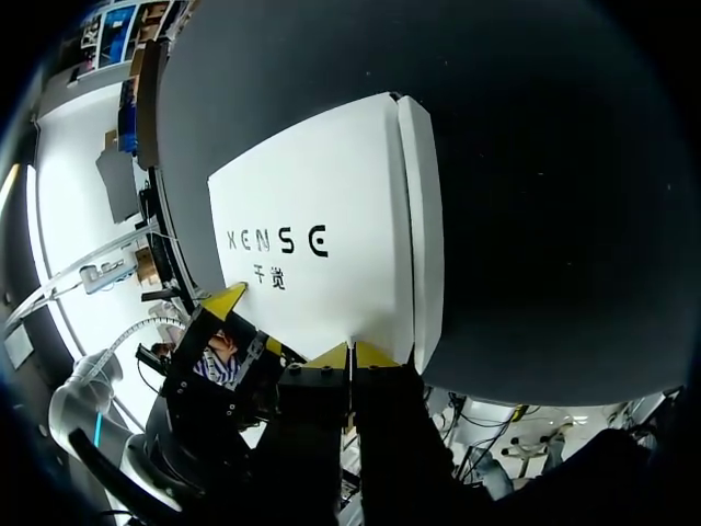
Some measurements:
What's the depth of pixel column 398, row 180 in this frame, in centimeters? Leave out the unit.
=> 7.8
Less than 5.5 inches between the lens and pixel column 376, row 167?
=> yep
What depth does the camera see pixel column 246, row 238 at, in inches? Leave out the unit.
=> 5.6
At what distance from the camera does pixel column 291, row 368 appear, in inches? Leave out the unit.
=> 3.0
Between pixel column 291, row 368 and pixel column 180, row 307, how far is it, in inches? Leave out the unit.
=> 63.4
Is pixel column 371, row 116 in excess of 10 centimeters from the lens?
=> nope
